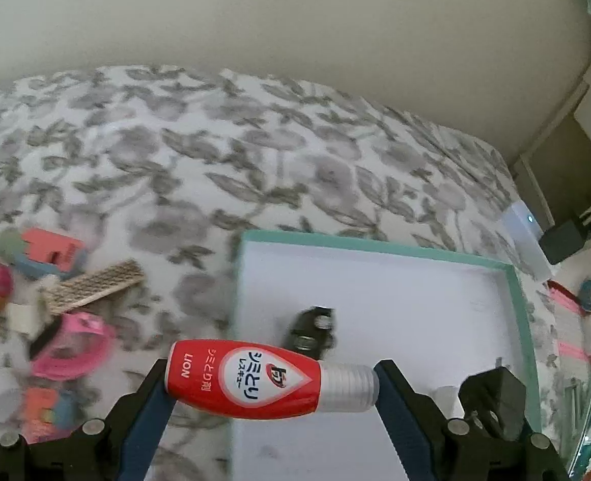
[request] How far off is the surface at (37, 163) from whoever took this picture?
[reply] 265mm
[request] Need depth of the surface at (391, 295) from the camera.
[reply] 264mm
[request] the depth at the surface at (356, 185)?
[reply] 327mm
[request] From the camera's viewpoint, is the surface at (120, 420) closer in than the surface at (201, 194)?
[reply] Yes
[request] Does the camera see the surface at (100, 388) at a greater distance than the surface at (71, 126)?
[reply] No
